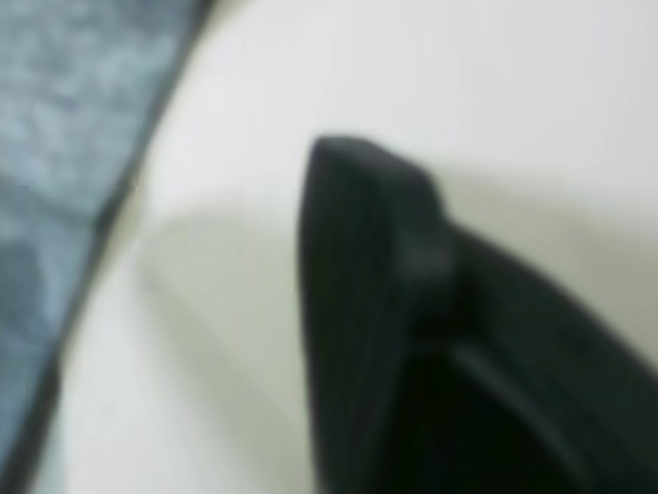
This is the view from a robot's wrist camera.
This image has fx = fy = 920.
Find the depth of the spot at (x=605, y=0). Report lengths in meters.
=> Close to 0.108 m.
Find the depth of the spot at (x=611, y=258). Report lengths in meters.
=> Close to 0.111 m.
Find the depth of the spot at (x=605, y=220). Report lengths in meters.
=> Close to 0.111 m.
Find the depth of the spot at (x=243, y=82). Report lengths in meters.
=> Close to 0.119 m.
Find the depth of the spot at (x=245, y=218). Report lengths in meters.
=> Close to 0.121 m.
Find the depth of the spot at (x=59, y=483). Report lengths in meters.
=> Close to 0.131 m.
